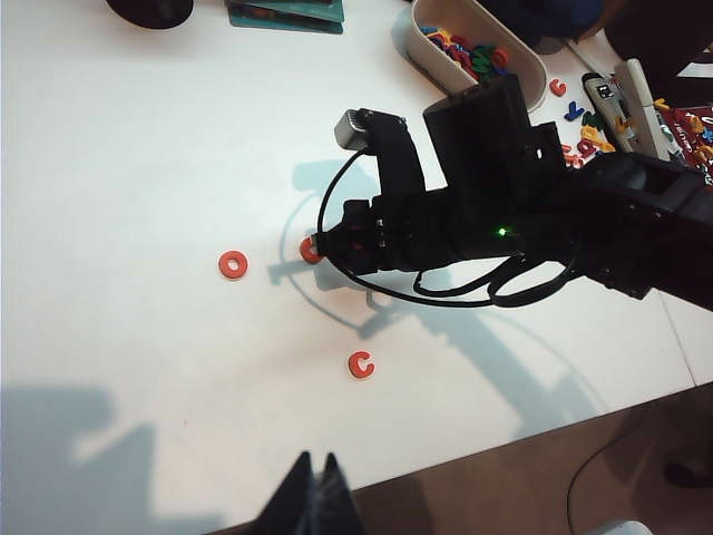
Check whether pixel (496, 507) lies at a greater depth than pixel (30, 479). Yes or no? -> Yes
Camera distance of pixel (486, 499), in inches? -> 47.6 inches
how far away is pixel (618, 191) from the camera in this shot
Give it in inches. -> 10.9 inches
